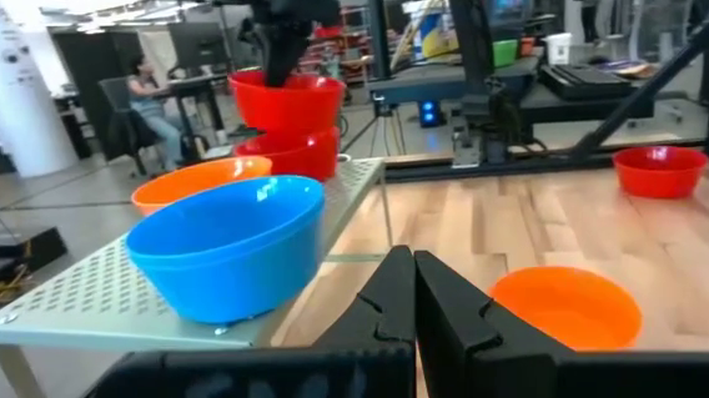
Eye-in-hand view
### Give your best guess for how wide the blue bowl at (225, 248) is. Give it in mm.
98 millimeters.

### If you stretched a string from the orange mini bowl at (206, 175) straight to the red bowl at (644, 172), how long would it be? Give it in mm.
650 millimeters.

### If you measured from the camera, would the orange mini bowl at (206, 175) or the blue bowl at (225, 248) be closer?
The blue bowl.

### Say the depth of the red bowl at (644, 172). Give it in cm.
64.9 centimeters.

